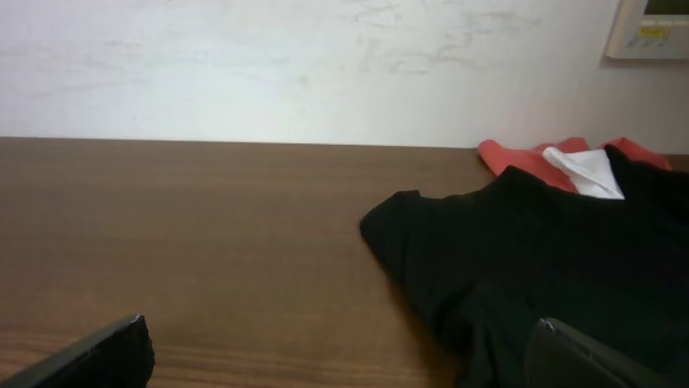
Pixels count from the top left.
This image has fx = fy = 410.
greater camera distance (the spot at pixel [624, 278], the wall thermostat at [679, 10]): The wall thermostat at [679, 10].
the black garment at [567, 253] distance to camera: 37.7 centimetres.
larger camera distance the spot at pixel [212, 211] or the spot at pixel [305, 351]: The spot at pixel [212, 211].
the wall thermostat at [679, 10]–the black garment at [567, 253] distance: 37.9 centimetres.
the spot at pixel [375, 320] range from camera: 32.6 centimetres.
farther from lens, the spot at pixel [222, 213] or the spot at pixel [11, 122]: The spot at pixel [11, 122].
